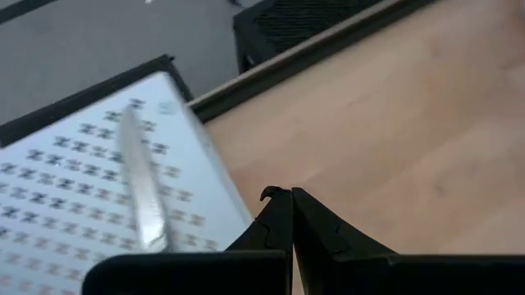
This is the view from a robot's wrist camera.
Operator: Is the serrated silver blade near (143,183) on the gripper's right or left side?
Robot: left
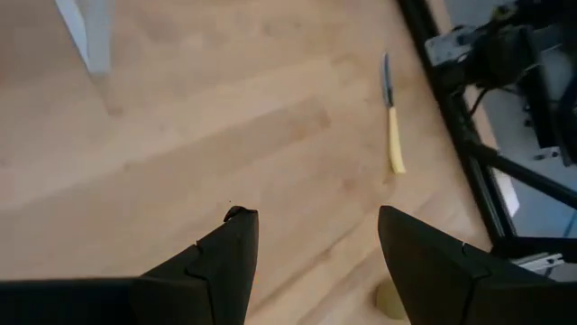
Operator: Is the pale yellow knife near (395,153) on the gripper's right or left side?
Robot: right
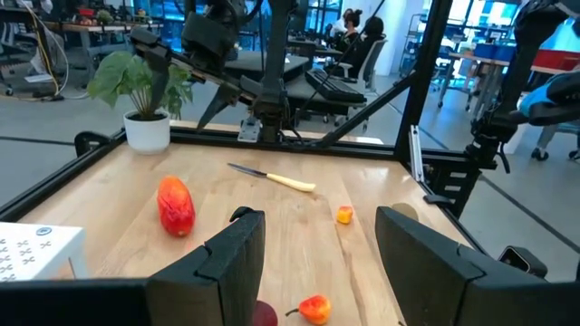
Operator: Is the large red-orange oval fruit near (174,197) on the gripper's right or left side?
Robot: left
